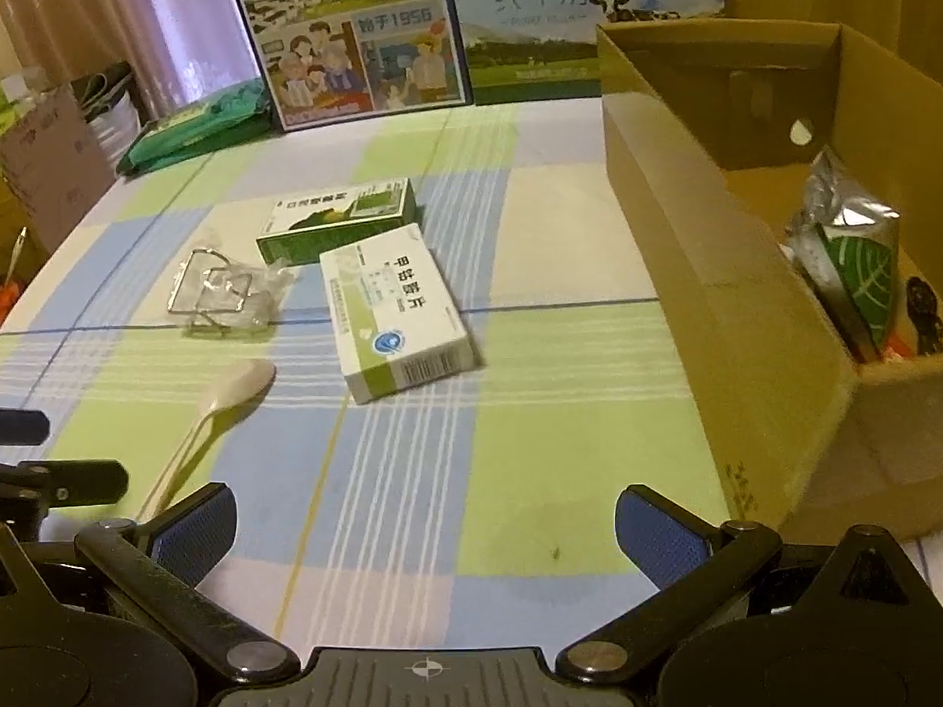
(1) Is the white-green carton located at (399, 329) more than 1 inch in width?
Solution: Yes.
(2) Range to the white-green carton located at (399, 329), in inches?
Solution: 12.9
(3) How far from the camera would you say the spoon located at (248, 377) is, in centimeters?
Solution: 34.8
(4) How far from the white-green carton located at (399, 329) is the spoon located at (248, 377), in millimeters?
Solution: 100
